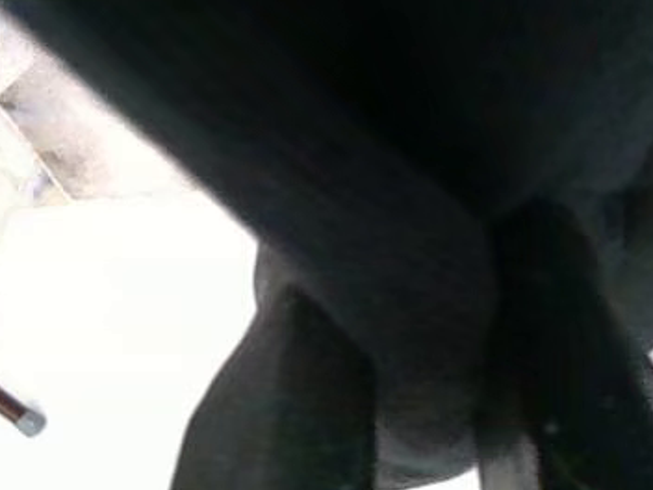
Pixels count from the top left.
Input: Let me know the depth of pixel x=95, y=331. Measure in cm. Round it. Tell me briefly.
Output: It's 84 centimeters away.
Input: Distance from camera: which is greater, pixel x=99, y=377 or pixel x=383, y=401? Tell me briefly.
Output: Pixel x=99, y=377.
Input: how far pixel x=383, y=401 from pixel x=173, y=260
Measure in cm. Round it. Tell me briefly.
Output: approx 77 centimeters
Input: How far away from the viewer does pixel x=173, y=260 sit? Measure in cm. Round it. Tell me briefly.
Output: 82 centimeters.
